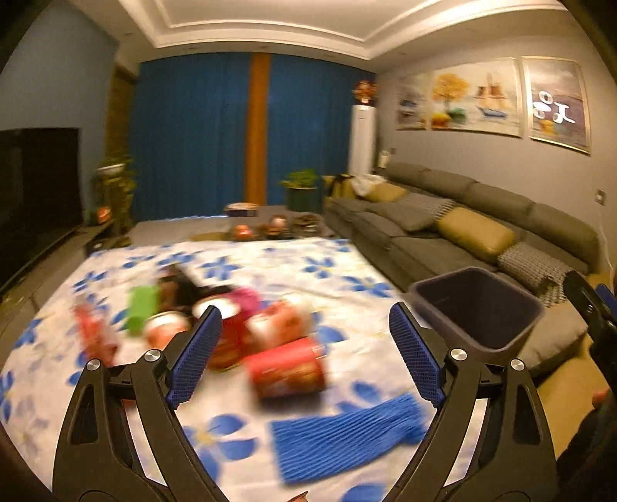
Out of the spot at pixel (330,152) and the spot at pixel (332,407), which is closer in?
The spot at pixel (332,407)

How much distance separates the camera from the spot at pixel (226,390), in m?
0.23 m

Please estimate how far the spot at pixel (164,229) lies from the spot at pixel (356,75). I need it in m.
3.49 m

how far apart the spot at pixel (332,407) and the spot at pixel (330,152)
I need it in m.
3.37 m

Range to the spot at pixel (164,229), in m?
2.48 m

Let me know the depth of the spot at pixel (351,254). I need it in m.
0.62 m

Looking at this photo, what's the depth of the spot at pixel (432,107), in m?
2.03 m

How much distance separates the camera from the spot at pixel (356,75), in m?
2.85 m

